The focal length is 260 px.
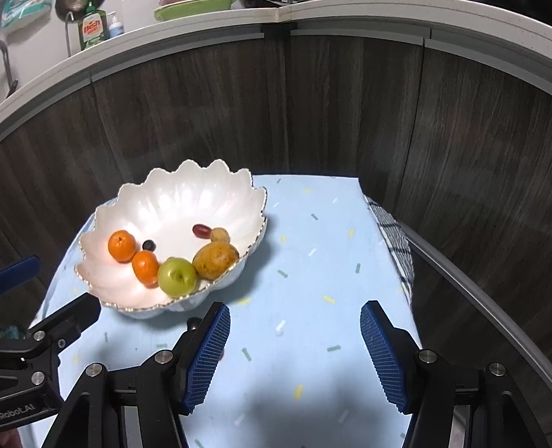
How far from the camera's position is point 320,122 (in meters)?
0.525

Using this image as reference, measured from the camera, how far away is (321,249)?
1.091 feet

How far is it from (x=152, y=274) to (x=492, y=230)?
445mm

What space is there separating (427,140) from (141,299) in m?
0.442

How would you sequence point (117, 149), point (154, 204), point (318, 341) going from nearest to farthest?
point (318, 341) < point (154, 204) < point (117, 149)

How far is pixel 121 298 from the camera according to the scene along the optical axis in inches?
10.73

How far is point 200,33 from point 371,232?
1.681ft

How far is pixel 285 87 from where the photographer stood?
58.5 cm

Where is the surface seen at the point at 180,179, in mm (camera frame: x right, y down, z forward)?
(-162, -76, 413)

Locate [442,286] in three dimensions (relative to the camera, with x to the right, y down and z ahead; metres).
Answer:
(0.290, 0.108, 0.371)

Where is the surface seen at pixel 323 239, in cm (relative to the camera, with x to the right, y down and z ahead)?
(6.5, 2.1, 34.5)

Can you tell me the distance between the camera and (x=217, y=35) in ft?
1.422

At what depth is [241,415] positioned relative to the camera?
18.8 cm

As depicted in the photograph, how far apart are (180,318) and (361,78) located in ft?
1.471

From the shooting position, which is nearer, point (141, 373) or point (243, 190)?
point (141, 373)

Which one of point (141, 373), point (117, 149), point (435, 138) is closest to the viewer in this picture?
point (141, 373)

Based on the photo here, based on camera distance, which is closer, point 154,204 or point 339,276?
point 339,276

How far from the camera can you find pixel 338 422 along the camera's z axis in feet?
0.567

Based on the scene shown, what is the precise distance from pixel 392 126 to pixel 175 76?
1.435 feet

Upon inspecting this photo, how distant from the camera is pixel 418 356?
0.065m

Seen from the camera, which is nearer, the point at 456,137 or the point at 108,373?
the point at 108,373

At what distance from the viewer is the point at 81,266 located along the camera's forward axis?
26.2cm

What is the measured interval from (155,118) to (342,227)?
1.469ft
